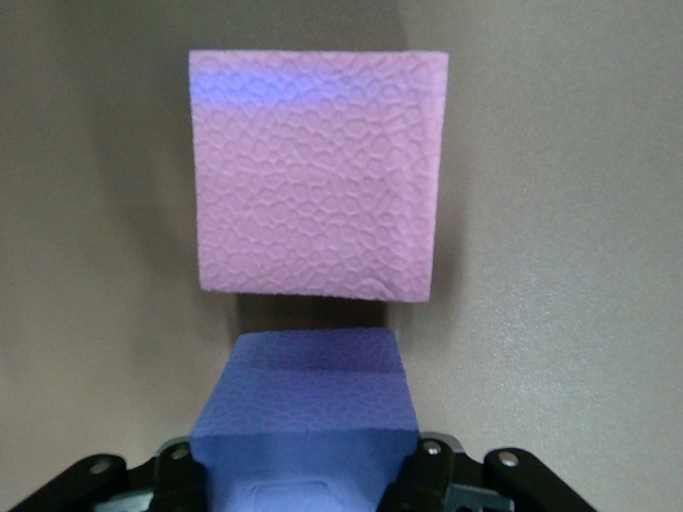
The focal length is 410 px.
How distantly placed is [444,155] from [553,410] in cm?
11.4

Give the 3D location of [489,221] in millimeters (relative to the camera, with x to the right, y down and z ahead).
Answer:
(55, -14, 156)

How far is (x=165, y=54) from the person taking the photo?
0.161m

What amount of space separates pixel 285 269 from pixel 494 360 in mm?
107

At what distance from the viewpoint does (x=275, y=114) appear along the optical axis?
0.100 metres

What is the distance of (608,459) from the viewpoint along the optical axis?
6.75 inches

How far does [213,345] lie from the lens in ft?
0.610

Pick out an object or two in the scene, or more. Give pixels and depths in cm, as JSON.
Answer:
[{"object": "purple block", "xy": [304, 412], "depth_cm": 11.0}]

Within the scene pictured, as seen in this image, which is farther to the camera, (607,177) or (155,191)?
(155,191)

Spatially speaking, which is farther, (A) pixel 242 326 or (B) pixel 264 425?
(A) pixel 242 326

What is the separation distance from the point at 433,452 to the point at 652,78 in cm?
14.1

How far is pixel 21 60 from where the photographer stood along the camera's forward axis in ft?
0.557

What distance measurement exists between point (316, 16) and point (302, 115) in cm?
7.4

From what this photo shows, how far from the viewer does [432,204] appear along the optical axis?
10.0 cm

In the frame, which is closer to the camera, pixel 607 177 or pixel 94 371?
pixel 607 177

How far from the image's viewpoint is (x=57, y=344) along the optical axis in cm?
20.0

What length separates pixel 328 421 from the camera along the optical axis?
107 millimetres

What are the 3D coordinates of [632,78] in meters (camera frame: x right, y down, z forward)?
(0.098, -0.061, 0.139)
